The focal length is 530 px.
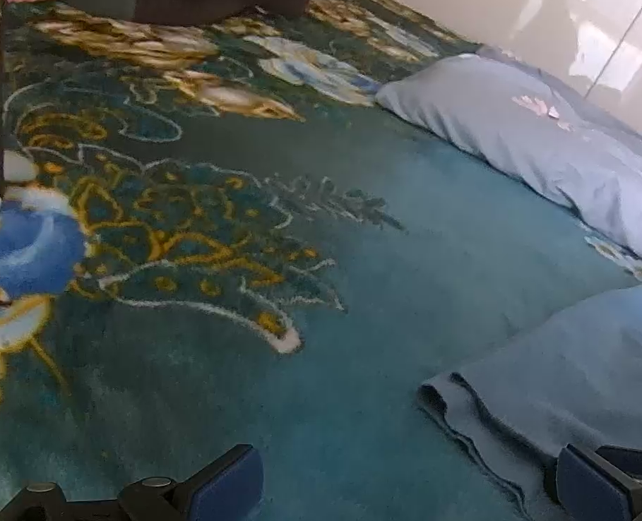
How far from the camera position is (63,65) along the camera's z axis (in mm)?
381

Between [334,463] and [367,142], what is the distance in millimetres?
359

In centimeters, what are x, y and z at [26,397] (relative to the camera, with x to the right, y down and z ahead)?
(-10.4, 4.2, 15.8)

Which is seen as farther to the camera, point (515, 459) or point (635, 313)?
point (635, 313)

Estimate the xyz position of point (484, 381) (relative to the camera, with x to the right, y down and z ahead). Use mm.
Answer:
(78, 58, 242)

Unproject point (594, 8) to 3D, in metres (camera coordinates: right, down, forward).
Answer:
(0.944, -0.974, 1.599)

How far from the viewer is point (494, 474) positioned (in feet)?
0.653

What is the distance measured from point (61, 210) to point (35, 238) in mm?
27

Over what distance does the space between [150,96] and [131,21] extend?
0.218 metres

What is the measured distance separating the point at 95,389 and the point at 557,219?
0.507 meters

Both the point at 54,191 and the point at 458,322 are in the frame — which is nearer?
the point at 54,191

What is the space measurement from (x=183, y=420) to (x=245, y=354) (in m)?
0.043

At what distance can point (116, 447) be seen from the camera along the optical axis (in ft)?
0.519

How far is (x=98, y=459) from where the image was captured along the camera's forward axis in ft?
0.499

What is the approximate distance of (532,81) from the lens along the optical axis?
32.32 inches

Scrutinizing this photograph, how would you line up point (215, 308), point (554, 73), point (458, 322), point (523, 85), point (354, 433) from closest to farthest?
point (354, 433) → point (215, 308) → point (458, 322) → point (523, 85) → point (554, 73)

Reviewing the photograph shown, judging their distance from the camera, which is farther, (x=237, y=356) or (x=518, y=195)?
(x=518, y=195)

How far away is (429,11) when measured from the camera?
1.780 m

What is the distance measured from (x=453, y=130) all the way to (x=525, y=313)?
1.010 feet

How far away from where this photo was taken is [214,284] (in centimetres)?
23.8

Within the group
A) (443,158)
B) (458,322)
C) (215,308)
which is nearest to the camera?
(215,308)

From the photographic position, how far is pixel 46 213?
0.762ft

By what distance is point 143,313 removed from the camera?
20.7cm
